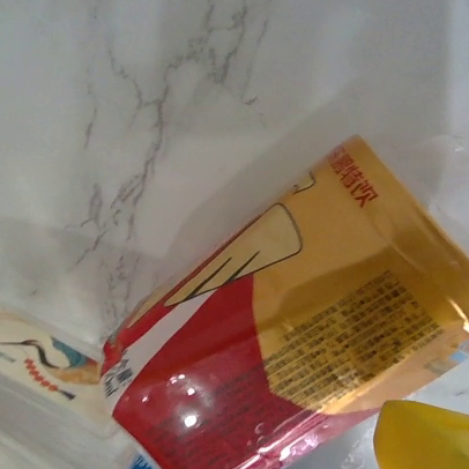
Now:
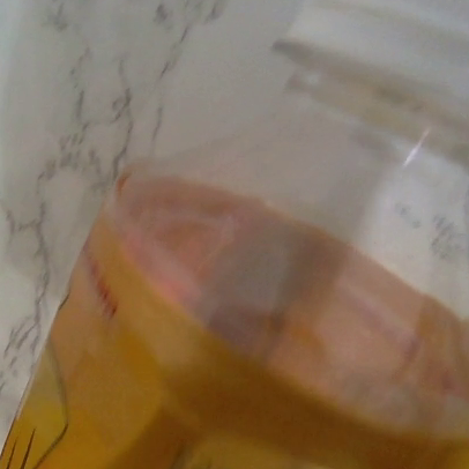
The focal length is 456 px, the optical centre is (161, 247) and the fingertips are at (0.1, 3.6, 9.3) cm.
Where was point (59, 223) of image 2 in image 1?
[176, 102]
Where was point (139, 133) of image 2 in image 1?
[248, 37]
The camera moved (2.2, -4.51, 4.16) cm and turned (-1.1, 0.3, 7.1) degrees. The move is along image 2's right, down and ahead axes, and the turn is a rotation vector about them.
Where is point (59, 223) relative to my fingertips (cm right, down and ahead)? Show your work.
Same point in image 1: (176, 102)
Lens distortion: small
Without the rotation = (176, 102) rotated by (1.1, -0.3, -7.1) degrees = (155, 92)
Disparity in y = 92 − 223 = -131 px
Pixels from centre = 92 − 247 = -155 px
Depth = (focal length × move down − pixels from centre × move ahead) ÷ disparity = (456 × (-4.51) − (-155) × 4.16) ÷ (-131) = (-2056.56 − (-644.8)) ÷ (-131) = -1411.76 ÷ (-131) = 10.8 cm
Right of the camera = (x − centre x) × depth ÷ focal length = (59 − 161) × 10.8 ÷ 456 = -2.4 cm
Down from the camera = (y − centre y) × depth ÷ focal length = (223 − 247) × 10.8 ÷ 456 = -0.6 cm
From the fingertips = (right, down, depth) − fingertips = (-2.4, -0.6, 10.8) − (0.1, 3.6, 9.3) = (-2.5, -4.2, 1.5) cm
Is that point where the fingertips would close? no
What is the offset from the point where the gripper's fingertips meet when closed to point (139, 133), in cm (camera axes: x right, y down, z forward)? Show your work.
Same point in image 1: (248, 37)
Lens distortion: small
Without the rotation = (248, 37) rotated by (1.1, -0.3, -7.1) degrees = (219, 17)
Disparity in y = 17 − 133 = -116 px
Pixels from centre = 17 − 247 = -230 px
Depth = (focal length × move down − pixels from centre × move ahead) ÷ disparity = (456 × (-4.51) − (-230) × 4.16) ÷ (-116) = (-2056.56 − (-956.8)) ÷ (-116) = -1099.76 ÷ (-116) = 9.5 cm
Right of the camera = (x − centre x) × depth ÷ focal length = (139 − 161) × 9.5 ÷ 456 = -0.5 cm
Down from the camera = (y − centre y) × depth ÷ focal length = (133 − 247) × 9.5 ÷ 456 = -2.4 cm
From the fingertips = (right, down, depth) − fingertips = (-0.5, -2.4, 9.5) − (0.1, 3.6, 9.3) = (-0.6, -6.0, 0.2) cm
Is that point where the fingertips would close? no
